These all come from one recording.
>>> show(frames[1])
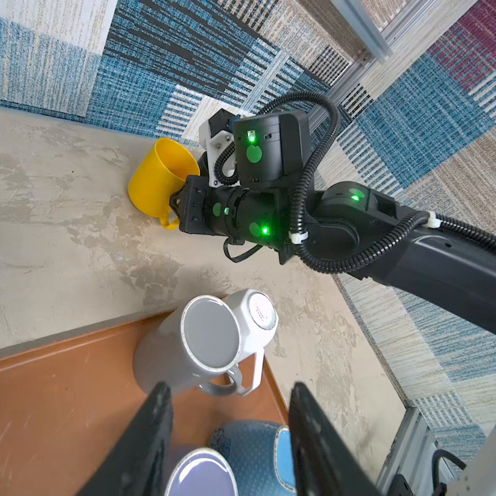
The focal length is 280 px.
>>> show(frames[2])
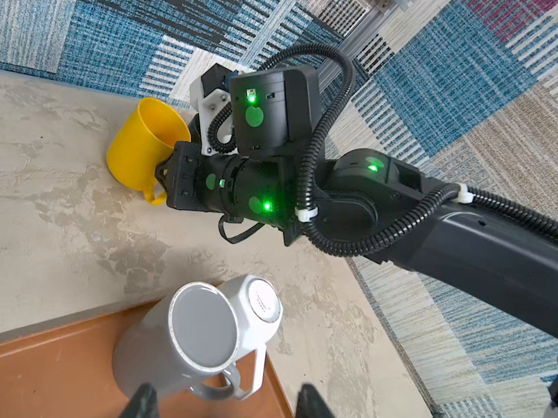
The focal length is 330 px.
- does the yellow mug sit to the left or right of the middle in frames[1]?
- left
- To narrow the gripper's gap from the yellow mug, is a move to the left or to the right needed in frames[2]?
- left
